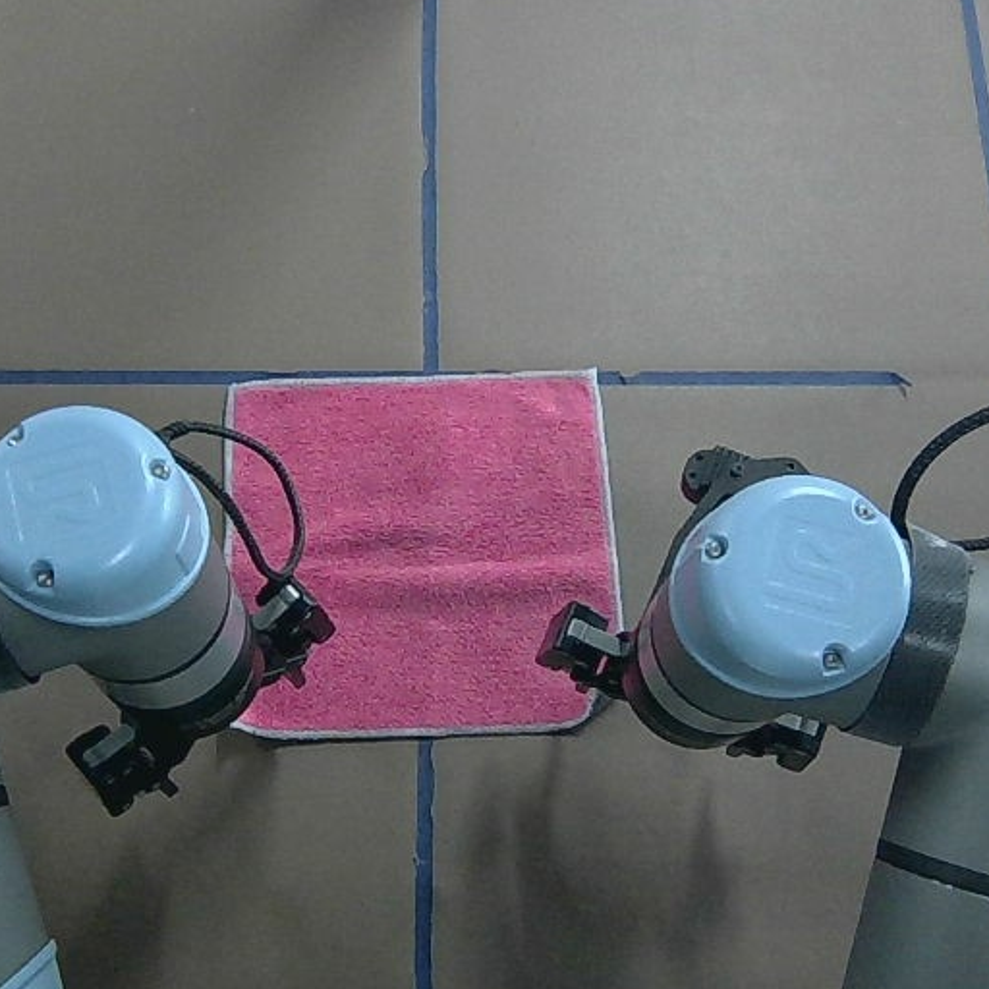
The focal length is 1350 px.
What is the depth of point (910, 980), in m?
0.47
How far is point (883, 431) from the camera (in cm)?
89.4
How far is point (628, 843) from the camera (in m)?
0.79
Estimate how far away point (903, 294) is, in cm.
92.9
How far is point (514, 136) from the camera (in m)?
0.97
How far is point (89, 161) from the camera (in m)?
0.96
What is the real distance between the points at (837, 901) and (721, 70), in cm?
58.8
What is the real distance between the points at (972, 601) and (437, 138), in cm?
61.3
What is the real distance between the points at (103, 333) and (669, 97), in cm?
43.7
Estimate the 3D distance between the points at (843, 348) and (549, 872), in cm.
39.9
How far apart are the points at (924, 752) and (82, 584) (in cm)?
30.8
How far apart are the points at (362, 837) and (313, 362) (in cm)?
31.5
